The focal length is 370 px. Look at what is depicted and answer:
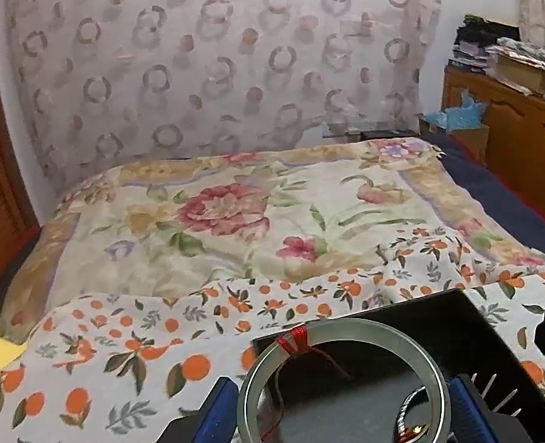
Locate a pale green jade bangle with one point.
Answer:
(345, 328)

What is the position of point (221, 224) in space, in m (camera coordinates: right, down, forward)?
(-0.133, 0.006, 0.950)

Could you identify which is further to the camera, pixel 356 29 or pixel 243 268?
pixel 356 29

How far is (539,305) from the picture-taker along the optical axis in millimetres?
247

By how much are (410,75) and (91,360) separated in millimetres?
2108

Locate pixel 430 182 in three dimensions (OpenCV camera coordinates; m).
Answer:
(0.478, -0.133, 1.061)

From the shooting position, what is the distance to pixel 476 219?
0.848 m

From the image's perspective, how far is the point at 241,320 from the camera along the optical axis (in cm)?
61.5

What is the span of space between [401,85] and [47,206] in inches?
85.22

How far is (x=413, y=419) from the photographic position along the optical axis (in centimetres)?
17.9

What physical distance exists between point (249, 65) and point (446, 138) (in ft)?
3.443

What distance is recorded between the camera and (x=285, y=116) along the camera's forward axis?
197.7cm

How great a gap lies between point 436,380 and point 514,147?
179.4 cm

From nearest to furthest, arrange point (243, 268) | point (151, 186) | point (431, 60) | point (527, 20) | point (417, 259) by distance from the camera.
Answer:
point (417, 259)
point (243, 268)
point (151, 186)
point (527, 20)
point (431, 60)

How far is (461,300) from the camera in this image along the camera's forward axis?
19.2 cm

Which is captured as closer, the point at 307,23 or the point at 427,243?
the point at 427,243

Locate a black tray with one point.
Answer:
(465, 308)

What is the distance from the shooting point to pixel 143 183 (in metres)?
1.165

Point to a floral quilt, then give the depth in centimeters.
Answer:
(256, 216), 96.3 centimeters

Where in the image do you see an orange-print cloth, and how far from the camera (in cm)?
[107, 389], 22.6 cm

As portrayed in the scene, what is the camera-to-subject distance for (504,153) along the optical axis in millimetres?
1550
